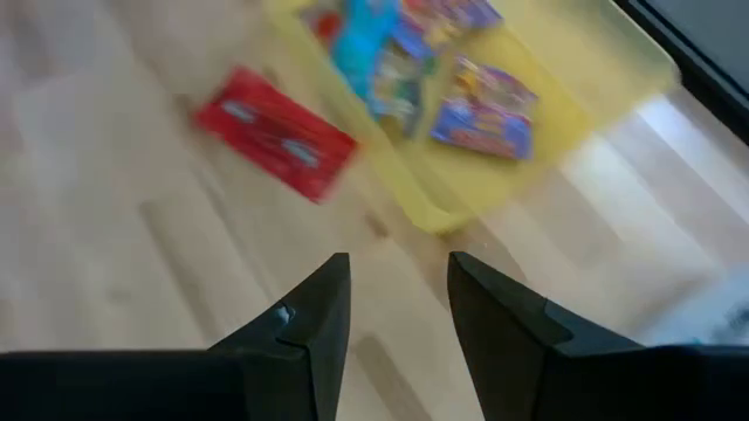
Give me a length estimate for the red packet at pixel (269, 128). Give it in millimetres. Answer in a sentence.
Answer: From one end to the other, the red packet at pixel (269, 128) is roughly 106 millimetres.
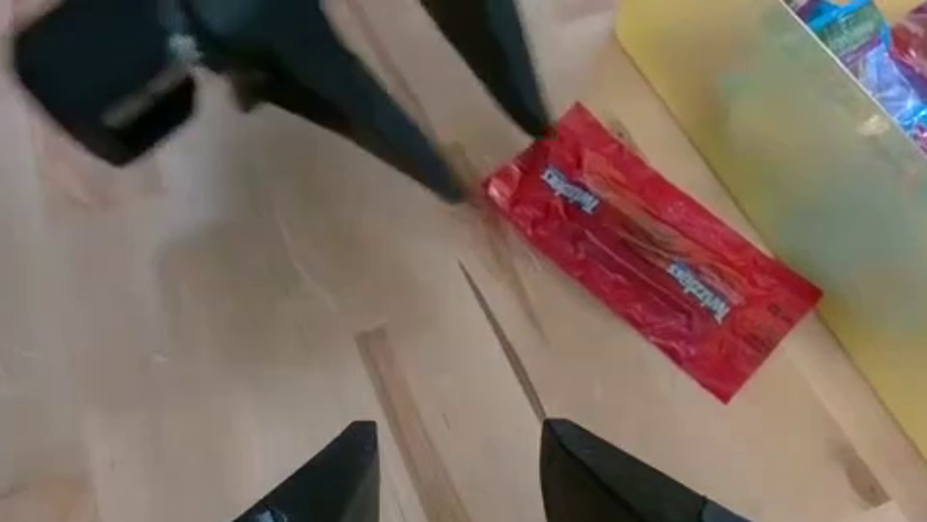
Give me a length estimate for the red candy packet at pixel (705, 295). Give it in millimetres. Answer in a sentence.
Answer: From one end to the other, the red candy packet at pixel (705, 295) is roughly 109 millimetres.
